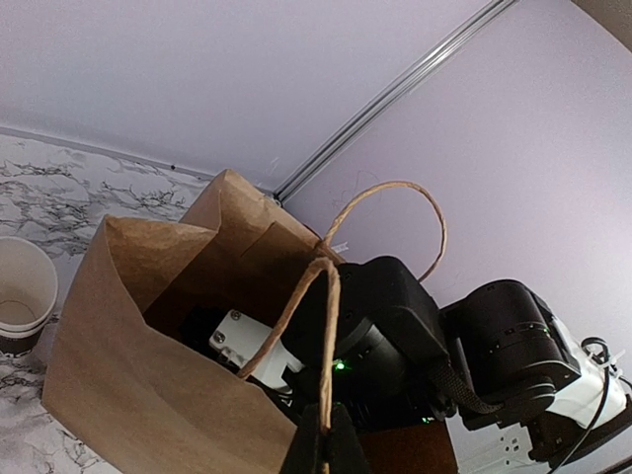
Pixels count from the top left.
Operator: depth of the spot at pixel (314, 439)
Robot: The spot at pixel (314, 439) sits about 7.1 centimeters away.
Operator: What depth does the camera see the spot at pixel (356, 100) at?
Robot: The spot at pixel (356, 100) sits about 76.5 centimeters away.
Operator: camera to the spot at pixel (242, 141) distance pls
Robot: It's roughly 71.4 centimeters from the lens.
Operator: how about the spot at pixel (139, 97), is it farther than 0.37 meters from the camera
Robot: Yep.
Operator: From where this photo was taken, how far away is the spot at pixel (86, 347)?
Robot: 12.1 centimeters, roughly.
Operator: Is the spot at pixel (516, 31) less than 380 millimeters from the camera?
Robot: Nope.
